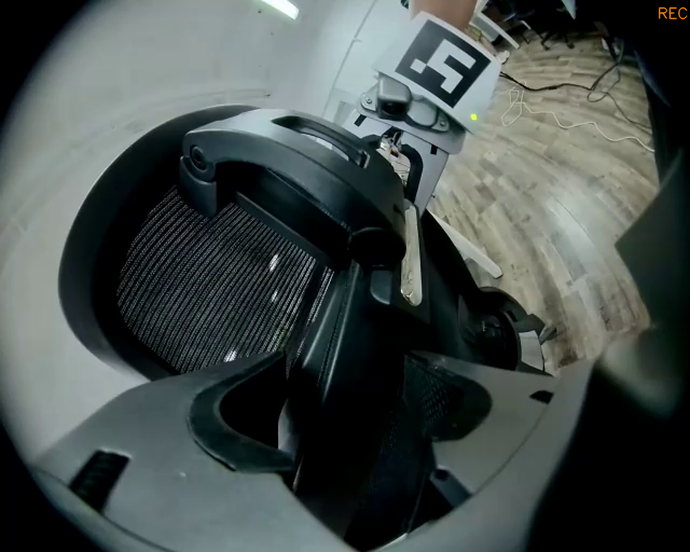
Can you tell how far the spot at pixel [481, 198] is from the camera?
~1.39 m

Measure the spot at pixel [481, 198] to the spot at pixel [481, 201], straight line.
~0.05 m

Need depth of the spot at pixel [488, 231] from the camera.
~1.21 m

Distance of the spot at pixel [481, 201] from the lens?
~1.38 m

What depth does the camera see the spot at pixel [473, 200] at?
~1.49 m

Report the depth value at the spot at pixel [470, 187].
~1.58 m

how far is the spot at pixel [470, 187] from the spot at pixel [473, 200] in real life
~0.23 m

